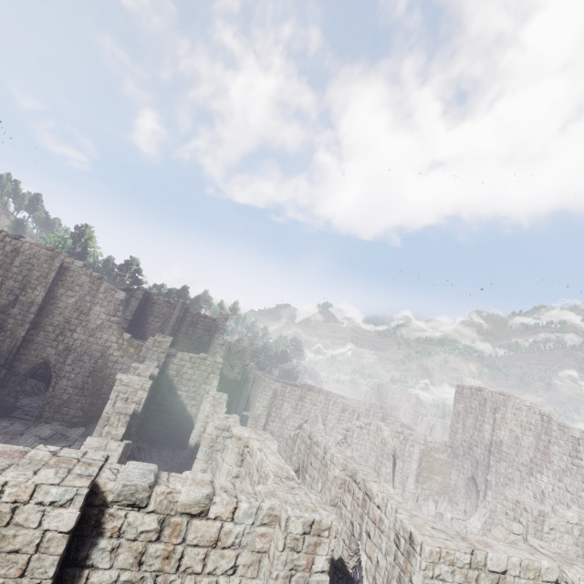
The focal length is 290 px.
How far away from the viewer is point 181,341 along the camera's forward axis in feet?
109

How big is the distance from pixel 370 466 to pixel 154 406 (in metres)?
19.2

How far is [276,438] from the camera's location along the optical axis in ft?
93.9

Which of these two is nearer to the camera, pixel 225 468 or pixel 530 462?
pixel 225 468

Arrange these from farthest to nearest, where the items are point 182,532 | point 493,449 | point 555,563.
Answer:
point 493,449 → point 555,563 → point 182,532

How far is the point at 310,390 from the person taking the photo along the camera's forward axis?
132ft

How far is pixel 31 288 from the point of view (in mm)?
21062

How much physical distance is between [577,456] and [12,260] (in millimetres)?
42906

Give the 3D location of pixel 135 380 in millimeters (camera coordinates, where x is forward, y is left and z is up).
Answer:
(14188, 7604, -4278)

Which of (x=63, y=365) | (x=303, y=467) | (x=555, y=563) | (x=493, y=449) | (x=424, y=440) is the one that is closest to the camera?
(x=555, y=563)

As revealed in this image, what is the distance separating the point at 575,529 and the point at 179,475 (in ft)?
66.4

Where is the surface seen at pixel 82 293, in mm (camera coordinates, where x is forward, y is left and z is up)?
(22469, 16114, -105)

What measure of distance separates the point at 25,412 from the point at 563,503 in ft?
129

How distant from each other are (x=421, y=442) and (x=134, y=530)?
29.9m

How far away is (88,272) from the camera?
22750mm

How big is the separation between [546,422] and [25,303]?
4047 cm

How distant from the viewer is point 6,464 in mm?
4938

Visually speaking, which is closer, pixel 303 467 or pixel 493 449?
pixel 303 467

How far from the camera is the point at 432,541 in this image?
718 cm

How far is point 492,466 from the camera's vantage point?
2559 cm

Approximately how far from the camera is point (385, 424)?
27922 mm

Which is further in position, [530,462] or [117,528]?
[530,462]

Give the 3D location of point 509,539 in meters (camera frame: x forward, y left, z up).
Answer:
(13.65, -10.17, -11.58)
